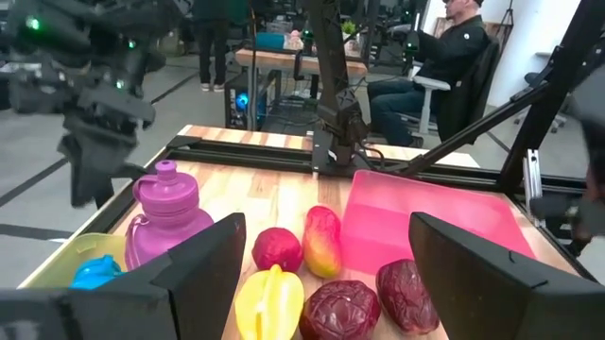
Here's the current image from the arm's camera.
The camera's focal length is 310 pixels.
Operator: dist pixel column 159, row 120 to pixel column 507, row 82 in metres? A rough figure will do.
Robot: 4.0 m.
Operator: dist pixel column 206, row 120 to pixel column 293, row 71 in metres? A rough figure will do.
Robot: 1.4 m.
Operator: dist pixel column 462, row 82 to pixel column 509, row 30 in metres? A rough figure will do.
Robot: 2.8 m.
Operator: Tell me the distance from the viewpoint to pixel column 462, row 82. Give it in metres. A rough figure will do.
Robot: 1.9 m.
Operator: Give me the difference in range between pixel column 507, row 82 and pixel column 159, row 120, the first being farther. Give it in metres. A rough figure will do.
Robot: 0.9 m.
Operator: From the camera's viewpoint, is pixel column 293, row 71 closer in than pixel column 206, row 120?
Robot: Yep.
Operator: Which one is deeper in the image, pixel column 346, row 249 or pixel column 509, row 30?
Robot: Pixel column 509, row 30.
